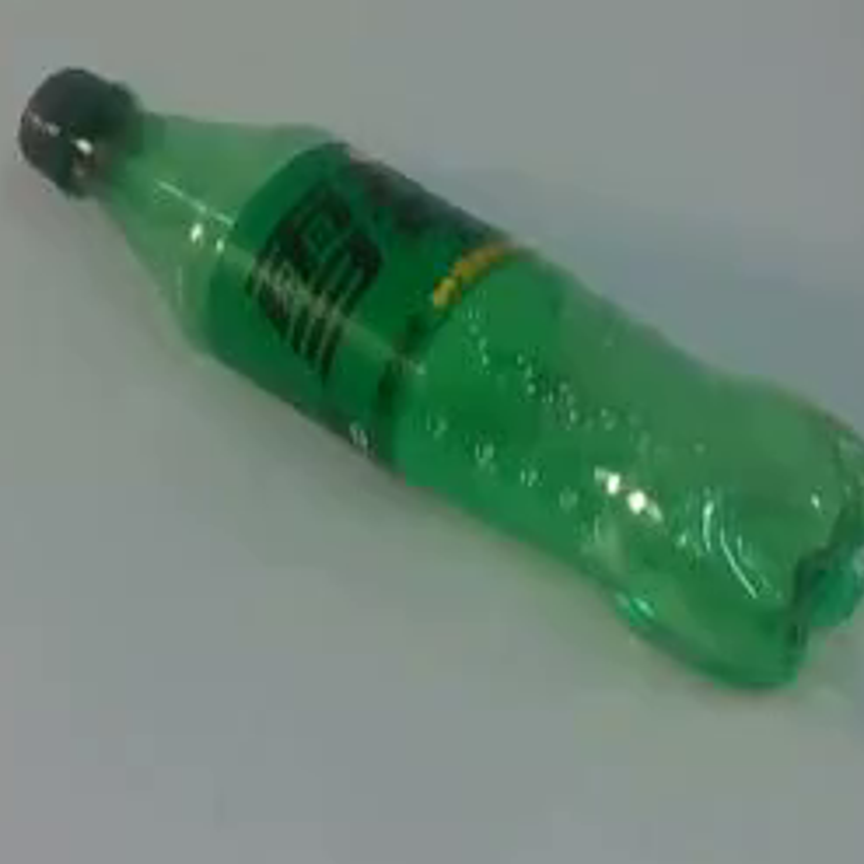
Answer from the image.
What is the depth value of the dark cap at (82, 113)?
a. 10.1 inches
b. 45.7 inches
c. 21.5 inches
d. 97.4 inches
Answer: c
How wide should I open the fingers to get around the green bottle at (711, 498)?
a. 17.3 inches
b. 4.4 inches
c. 8.7 inches
d. 2.2 inches
Answer: d
Could you estimate how far the green bottle at (711, 498) is from the camera?
a. 4.6 inches
b. 7.2 inches
c. 17.7 inches
d. 11.3 inches
Answer: c
